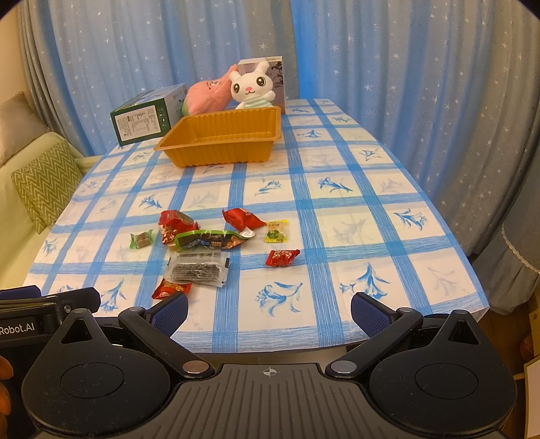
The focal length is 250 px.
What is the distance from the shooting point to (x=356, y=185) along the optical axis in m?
0.447

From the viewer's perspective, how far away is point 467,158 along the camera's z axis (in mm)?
890

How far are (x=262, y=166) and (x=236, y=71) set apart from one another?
393 millimetres

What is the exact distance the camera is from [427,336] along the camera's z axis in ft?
0.239

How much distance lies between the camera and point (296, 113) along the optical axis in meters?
0.738

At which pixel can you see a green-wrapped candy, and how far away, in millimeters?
[141,239], 370 millimeters

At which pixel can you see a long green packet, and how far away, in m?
[209, 239], 0.345 m

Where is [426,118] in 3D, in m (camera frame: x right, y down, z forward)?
(0.649, -0.478, 0.819)

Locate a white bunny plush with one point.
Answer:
(251, 88)

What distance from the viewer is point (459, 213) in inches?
42.82

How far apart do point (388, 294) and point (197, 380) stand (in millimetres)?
284

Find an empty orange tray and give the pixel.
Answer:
[222, 140]

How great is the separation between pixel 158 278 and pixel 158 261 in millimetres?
32

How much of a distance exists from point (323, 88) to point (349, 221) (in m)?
0.736

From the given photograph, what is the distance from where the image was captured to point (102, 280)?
0.331 m

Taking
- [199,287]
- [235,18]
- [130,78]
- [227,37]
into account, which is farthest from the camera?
[130,78]

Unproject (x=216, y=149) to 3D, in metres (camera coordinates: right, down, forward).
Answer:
(-0.108, -0.172, 0.491)

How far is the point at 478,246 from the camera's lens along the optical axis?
106.0 cm

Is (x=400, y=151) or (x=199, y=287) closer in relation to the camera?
(x=199, y=287)

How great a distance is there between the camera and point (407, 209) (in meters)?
0.388

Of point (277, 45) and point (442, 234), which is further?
point (277, 45)
